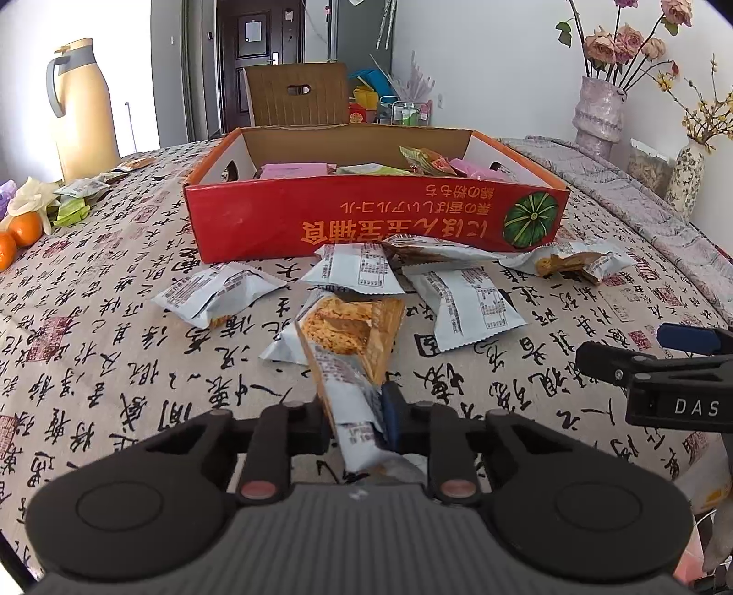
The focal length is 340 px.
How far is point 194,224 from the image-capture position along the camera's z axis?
23.4 centimetres

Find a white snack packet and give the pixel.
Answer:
(348, 394)

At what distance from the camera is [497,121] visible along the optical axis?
123.5 centimetres

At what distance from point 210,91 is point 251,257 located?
14.163 feet

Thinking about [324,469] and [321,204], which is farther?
[321,204]

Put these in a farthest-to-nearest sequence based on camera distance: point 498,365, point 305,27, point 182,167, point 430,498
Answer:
1. point 305,27
2. point 182,167
3. point 498,365
4. point 430,498

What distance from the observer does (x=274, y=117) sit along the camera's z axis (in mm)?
1059

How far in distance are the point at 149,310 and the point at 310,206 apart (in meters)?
0.140

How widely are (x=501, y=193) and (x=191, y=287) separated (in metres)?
0.242

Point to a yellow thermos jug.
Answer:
(85,110)

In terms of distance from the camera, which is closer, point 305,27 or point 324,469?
point 324,469

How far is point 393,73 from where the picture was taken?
96.98 inches

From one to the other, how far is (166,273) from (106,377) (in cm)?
10.9

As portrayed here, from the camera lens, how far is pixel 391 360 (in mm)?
191

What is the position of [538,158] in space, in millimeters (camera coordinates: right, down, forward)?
(371, -309, 596)

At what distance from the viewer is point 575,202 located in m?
0.437

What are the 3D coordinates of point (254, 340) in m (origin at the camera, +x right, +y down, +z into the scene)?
(-0.064, 0.020, 0.199)

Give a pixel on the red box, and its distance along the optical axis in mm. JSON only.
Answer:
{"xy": [380, 220], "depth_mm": 254}

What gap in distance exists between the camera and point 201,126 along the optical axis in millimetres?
3183

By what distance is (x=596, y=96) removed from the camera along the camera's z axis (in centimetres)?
54.1
